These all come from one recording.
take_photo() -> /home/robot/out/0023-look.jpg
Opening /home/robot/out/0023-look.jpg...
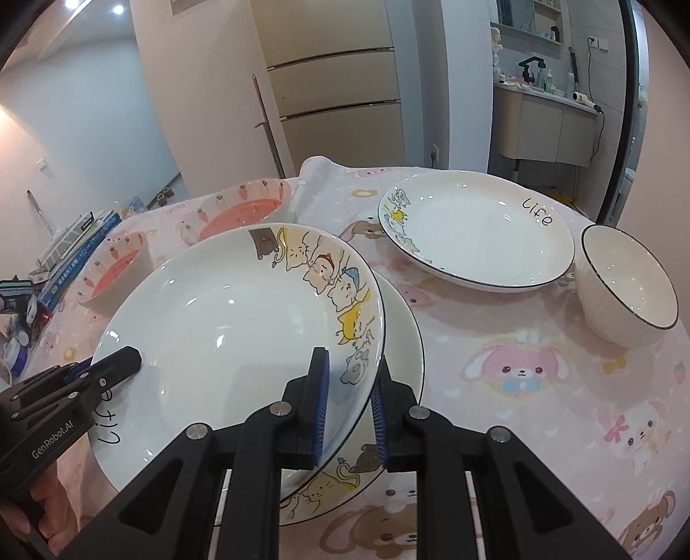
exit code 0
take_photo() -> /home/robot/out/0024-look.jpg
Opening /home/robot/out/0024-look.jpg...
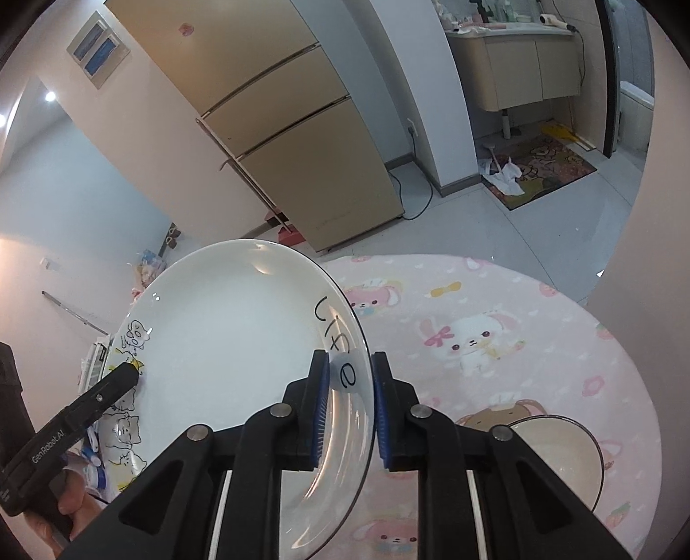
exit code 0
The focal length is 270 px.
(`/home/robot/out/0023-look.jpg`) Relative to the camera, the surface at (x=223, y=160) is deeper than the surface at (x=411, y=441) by 1470 mm.
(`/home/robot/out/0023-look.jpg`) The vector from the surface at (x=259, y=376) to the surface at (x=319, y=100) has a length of 1129 mm.
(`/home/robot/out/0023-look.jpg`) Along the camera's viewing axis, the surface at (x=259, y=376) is 149 mm out.
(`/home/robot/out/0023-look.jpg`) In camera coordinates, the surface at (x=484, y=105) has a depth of 979 mm.
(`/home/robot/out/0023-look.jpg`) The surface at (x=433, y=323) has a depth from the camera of 193 mm.
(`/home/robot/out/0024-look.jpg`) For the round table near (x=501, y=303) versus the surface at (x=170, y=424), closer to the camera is the surface at (x=170, y=424).
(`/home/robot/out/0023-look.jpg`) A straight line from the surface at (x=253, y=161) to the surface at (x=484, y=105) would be 1366 mm long.
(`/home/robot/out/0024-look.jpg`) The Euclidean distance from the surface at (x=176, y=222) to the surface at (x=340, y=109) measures 1442 mm.
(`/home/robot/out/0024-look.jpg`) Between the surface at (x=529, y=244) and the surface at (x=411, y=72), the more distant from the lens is the surface at (x=529, y=244).
